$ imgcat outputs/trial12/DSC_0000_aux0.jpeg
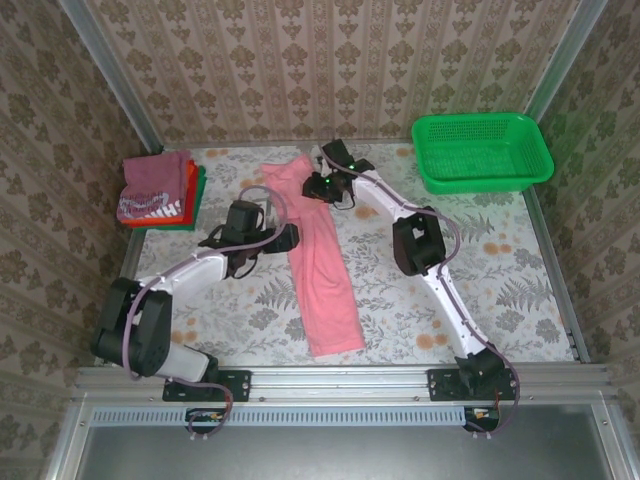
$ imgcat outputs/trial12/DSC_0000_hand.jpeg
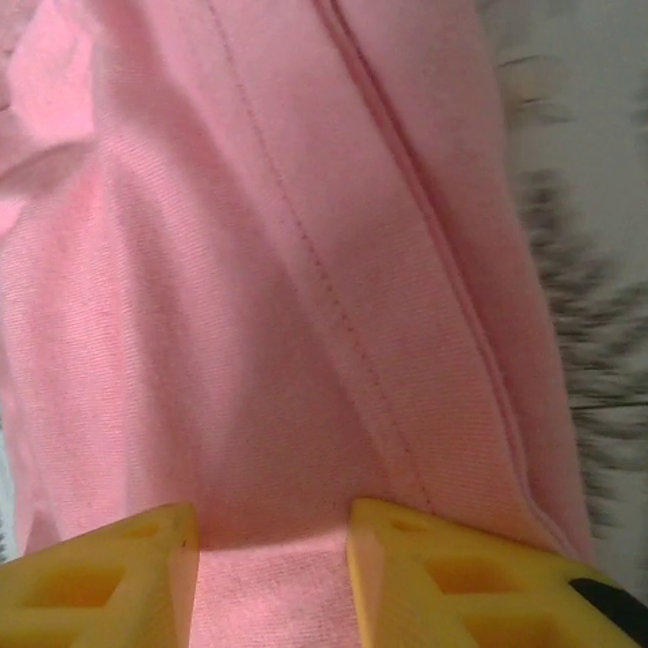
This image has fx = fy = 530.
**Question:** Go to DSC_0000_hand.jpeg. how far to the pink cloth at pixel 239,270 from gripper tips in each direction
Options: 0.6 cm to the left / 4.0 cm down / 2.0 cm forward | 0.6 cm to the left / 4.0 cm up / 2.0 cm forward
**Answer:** 0.6 cm to the left / 4.0 cm up / 2.0 cm forward

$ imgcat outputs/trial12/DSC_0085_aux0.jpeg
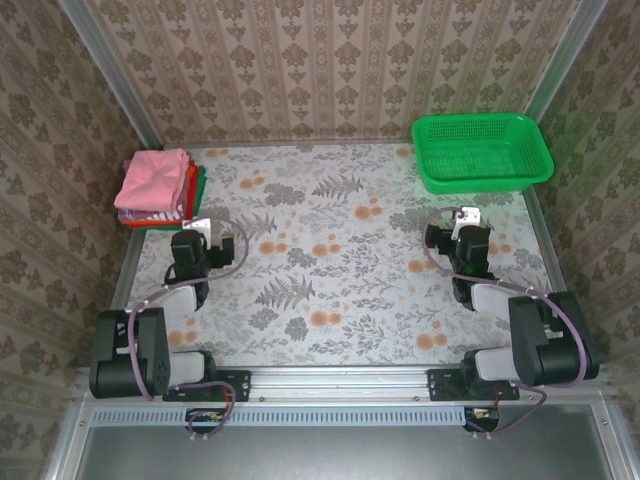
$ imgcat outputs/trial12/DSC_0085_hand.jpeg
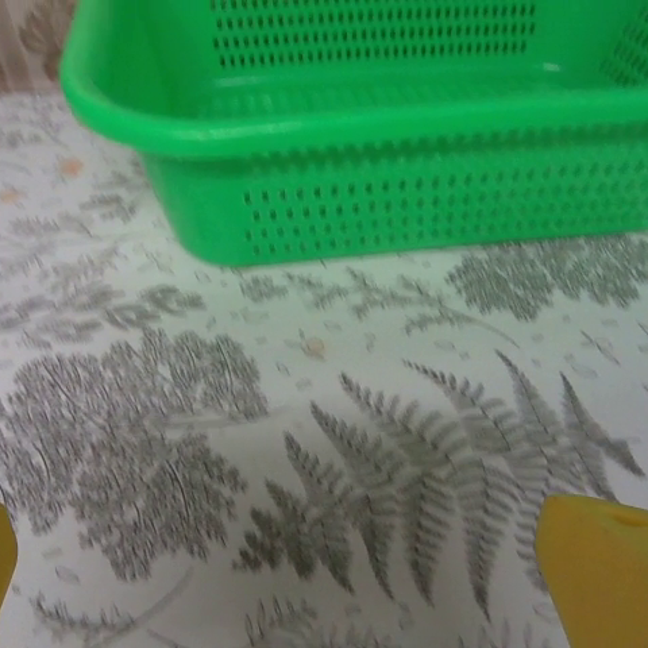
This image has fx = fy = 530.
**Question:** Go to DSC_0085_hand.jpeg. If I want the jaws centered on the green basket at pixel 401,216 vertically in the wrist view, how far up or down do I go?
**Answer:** 1.3 cm up

